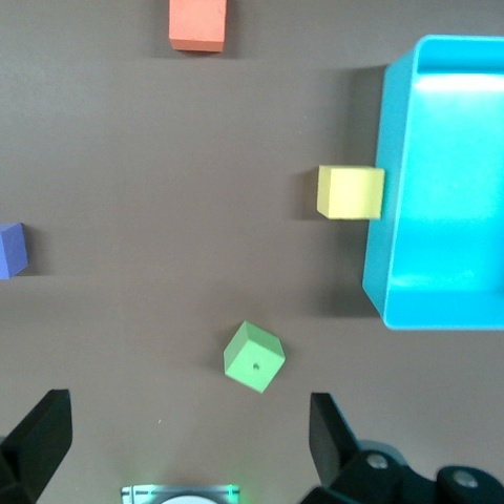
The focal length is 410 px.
Depth of the block at column 254, row 357 from the viewer, in cm? Say it as you would aloud. Fifty-four centimetres
Is the block at column 254, row 357 rightward of where the gripper currently is? True or false? True
